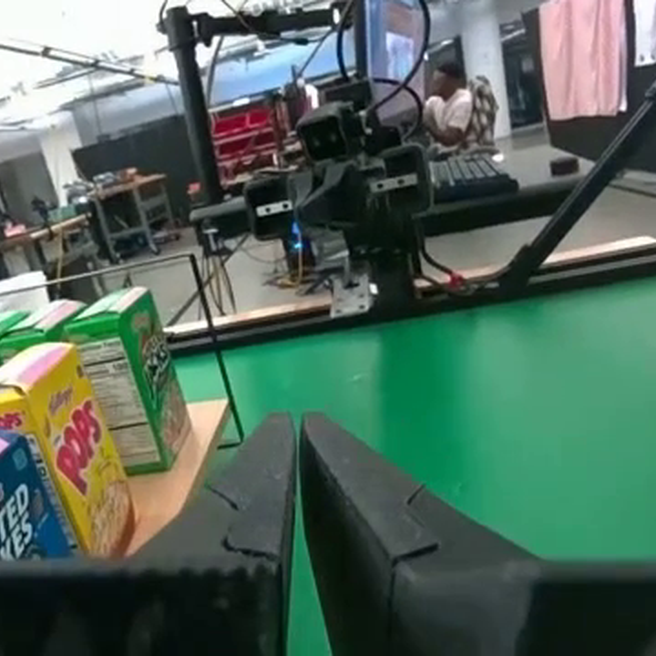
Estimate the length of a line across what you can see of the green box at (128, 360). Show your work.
Real size ≈ 12.9 cm
Opposite edges: (101, 300), (174, 461)
Size in the image = √((174 − 101)² + (461 − 300)²) = 177 px
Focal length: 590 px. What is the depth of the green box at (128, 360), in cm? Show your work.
Distance from the camera = focal length × real size / size in the image = 590 × 12.9 / 177 = 43.0 cm
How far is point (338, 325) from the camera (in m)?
0.764
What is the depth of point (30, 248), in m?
4.851
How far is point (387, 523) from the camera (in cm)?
6.5
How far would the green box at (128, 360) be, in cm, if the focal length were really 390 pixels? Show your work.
Distance from the camera = focal length × real size / size in the image = 390 × 12.9 / 177 = 28.4 cm
